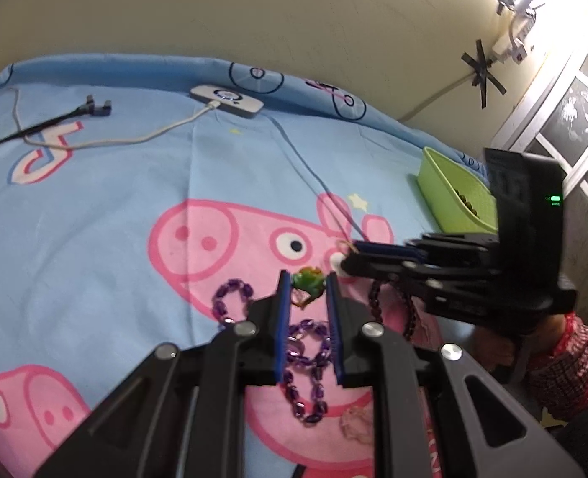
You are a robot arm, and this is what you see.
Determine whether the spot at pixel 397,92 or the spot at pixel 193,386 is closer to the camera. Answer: the spot at pixel 193,386
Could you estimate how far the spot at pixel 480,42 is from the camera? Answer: around 30.3 cm
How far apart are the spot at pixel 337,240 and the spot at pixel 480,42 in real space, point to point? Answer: around 53.1 cm
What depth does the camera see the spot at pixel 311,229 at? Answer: around 21.5 cm
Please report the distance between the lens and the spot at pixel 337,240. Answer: around 21.8 cm
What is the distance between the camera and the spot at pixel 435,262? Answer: around 18.5 cm
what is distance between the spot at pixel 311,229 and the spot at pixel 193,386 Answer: around 16.4 cm
